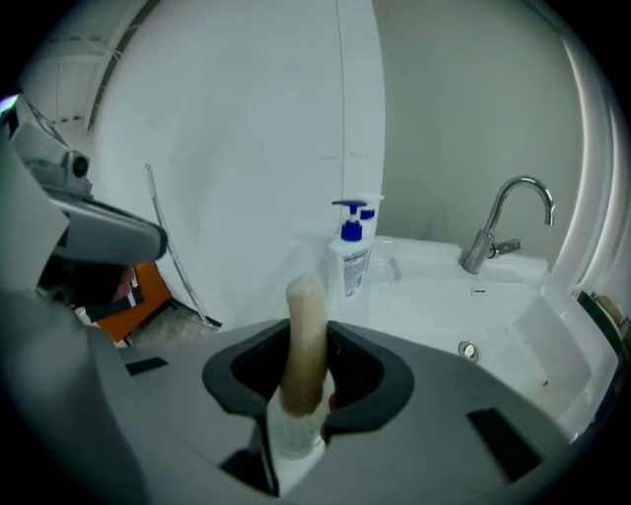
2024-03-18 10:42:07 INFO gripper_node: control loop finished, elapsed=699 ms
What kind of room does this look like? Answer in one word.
Bathroom
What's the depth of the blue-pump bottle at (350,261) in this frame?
209 millimetres
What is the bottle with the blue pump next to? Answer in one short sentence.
It is next to the white sink.
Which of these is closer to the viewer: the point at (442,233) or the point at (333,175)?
The point at (333,175)
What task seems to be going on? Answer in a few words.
Gripping an object near a sink
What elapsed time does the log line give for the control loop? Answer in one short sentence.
The log line gives an elapsed time of 699 ms.
